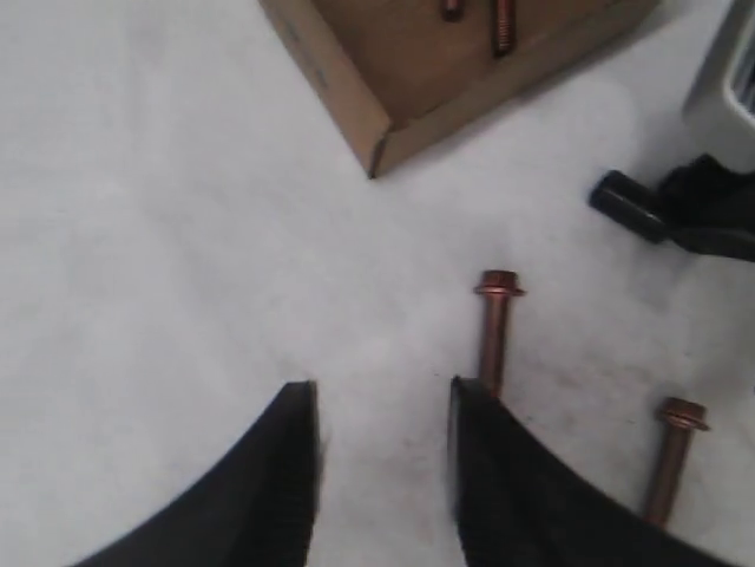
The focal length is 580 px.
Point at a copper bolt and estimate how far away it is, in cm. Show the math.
Location: (682, 416)
Endpoints: (644, 510), (691, 403)
Apparent size = √((691 − 644)² + (510 − 403)²) = 117 px
True size ≈ 4.7 cm
Distance from the camera = focal length × true size / apparent size = 580 × 4.7 / 117 = 23.3 cm
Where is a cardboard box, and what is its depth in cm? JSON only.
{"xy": [399, 76], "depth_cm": 25.4}
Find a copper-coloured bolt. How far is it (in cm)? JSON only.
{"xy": [501, 38], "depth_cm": 25.4}
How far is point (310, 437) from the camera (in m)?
0.10
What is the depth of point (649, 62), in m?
0.27
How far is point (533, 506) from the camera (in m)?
0.07
